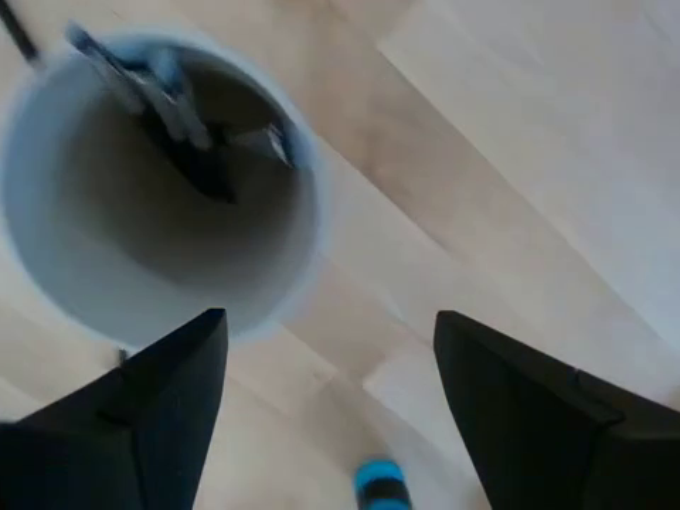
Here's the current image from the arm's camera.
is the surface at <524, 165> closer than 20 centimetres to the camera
no
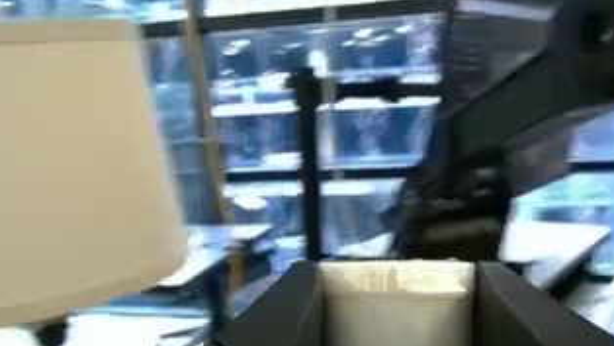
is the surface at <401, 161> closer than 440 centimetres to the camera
yes
